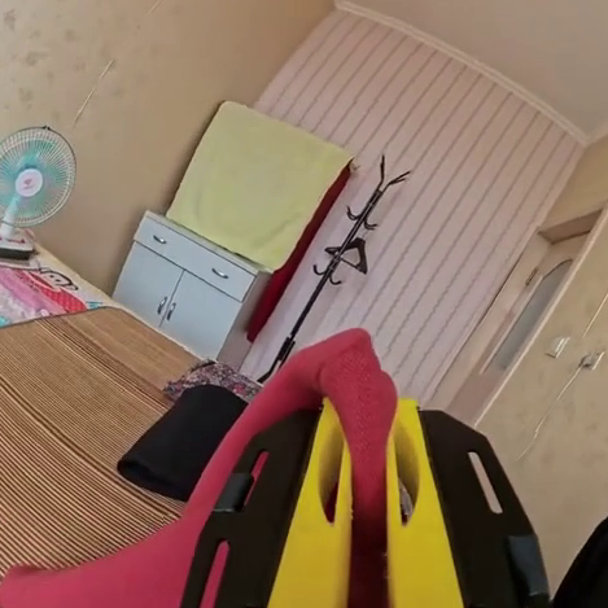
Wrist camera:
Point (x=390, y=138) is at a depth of 132.9 in.
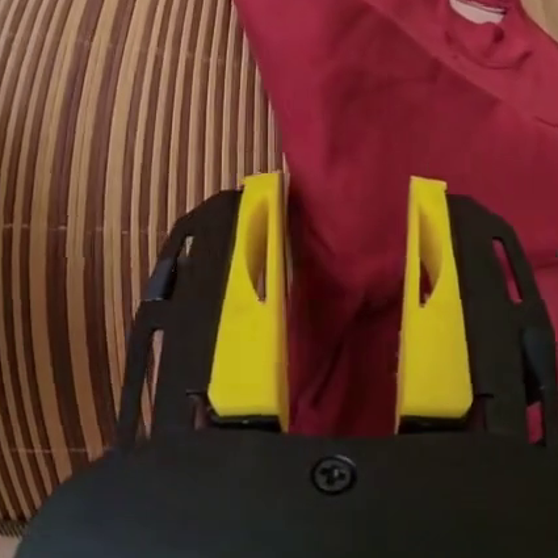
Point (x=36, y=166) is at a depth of 7.5 in.
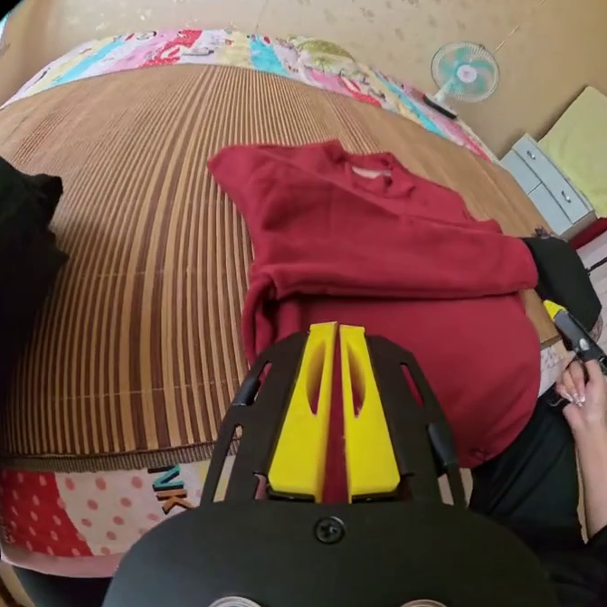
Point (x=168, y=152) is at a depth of 14.6 in.
